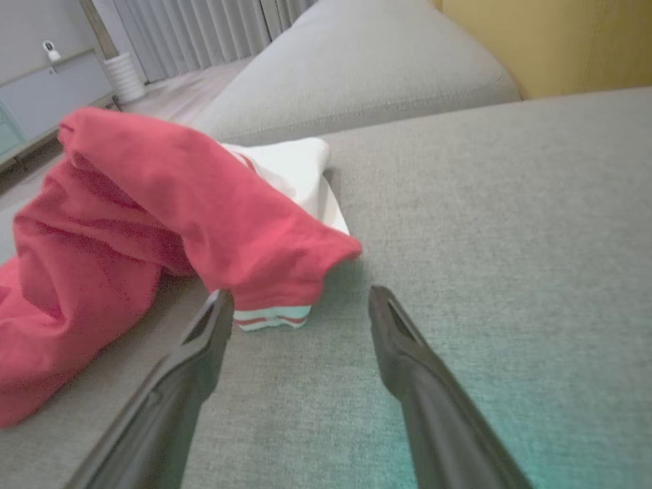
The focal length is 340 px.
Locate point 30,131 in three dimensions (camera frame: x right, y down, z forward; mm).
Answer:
(-1841, -716, 1956)

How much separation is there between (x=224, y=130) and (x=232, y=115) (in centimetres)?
3.6

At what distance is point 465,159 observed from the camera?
0.753ft

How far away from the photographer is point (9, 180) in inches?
77.52

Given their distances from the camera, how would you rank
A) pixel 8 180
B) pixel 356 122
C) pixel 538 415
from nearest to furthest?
pixel 538 415 → pixel 356 122 → pixel 8 180

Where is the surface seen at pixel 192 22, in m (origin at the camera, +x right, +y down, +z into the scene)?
(-1.293, -2.156, 3.273)

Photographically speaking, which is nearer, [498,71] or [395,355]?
[395,355]

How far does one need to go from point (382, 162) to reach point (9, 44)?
3.259 metres

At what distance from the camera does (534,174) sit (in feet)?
0.659

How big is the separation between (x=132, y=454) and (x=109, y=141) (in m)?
0.118

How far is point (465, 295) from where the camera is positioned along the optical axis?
0.474 ft

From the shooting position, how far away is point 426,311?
0.142 meters

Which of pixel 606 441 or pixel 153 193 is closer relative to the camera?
pixel 606 441

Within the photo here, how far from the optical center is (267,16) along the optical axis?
3207 millimetres

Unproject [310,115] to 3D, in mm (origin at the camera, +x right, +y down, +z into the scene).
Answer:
(-24, -193, 521)

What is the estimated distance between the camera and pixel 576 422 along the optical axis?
0.103 metres

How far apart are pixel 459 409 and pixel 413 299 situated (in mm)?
83

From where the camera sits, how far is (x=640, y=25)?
14.33 inches

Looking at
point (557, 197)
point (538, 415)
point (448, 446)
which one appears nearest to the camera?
point (448, 446)

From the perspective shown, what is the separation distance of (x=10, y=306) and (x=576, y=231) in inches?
11.13

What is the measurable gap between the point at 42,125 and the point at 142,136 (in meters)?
2.696

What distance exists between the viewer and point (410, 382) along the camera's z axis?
7.6cm

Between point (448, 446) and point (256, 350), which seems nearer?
point (448, 446)
